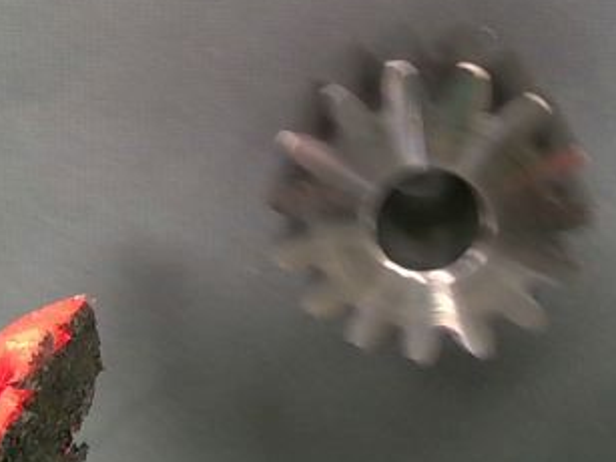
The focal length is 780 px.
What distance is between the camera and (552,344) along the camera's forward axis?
5.17 inches

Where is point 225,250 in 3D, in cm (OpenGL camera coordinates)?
(-1.3, -0.3, -13.0)

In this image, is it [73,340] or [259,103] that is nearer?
[73,340]

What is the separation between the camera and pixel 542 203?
0.096m

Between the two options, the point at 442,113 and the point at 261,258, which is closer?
the point at 442,113

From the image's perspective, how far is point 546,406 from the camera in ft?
0.448

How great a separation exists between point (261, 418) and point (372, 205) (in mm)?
60

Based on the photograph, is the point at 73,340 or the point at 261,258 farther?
the point at 261,258

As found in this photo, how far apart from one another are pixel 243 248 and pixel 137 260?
1.8cm

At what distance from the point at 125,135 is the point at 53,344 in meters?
0.043

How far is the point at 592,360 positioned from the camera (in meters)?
0.132

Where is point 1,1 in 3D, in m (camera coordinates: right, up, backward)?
(-0.046, 0.035, -0.116)

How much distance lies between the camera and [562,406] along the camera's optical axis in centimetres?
13.6

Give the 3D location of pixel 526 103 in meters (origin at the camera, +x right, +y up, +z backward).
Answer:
(0.026, 0.015, -0.091)

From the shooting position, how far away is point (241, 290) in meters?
0.133

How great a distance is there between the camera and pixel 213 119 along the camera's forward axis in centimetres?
12.1

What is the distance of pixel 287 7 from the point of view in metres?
0.112

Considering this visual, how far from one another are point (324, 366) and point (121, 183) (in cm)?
4.7

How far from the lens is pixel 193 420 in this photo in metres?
0.146

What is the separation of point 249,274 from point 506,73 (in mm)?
53
